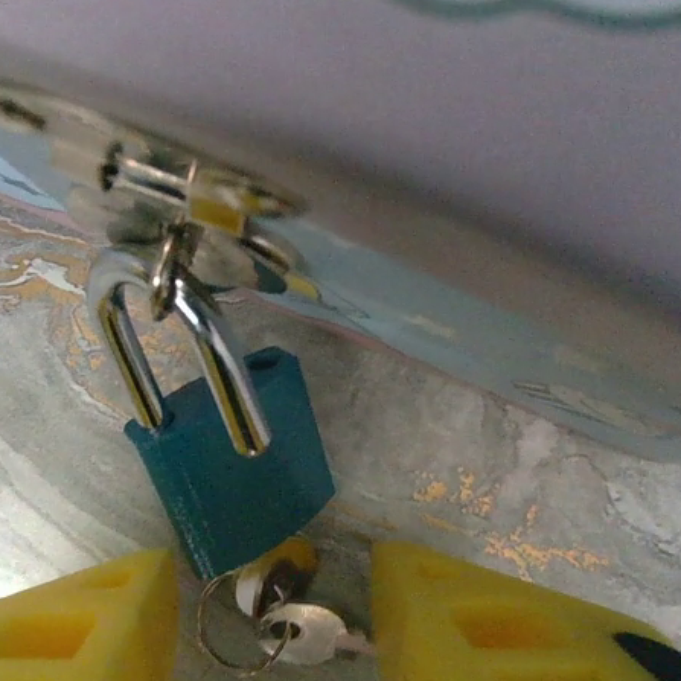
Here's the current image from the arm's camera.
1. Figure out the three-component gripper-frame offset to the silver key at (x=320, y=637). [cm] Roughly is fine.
1 cm right, 1 cm down, 0 cm back
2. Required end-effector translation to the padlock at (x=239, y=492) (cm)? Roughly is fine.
0 cm left, 2 cm up, 0 cm back
